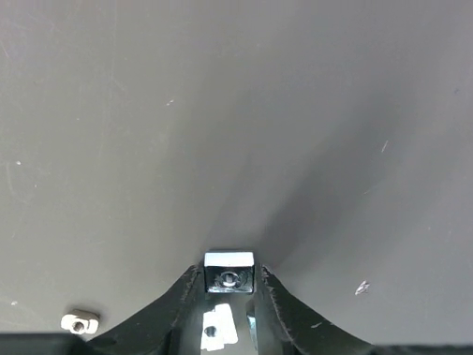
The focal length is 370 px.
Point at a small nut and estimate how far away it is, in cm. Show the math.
Location: (78, 322)
Edge pixels: (61, 319), (97, 325)
Size in the image = sqrt((97 - 61)^2 + (325 - 319)^2) = 36 px
True size: about 1.5 cm
Depth = focal length * true size / size in the image = 370 * 1.5 / 36 = 15.4 cm
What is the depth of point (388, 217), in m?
0.142
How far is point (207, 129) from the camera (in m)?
0.131
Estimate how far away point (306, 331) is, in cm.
8.0
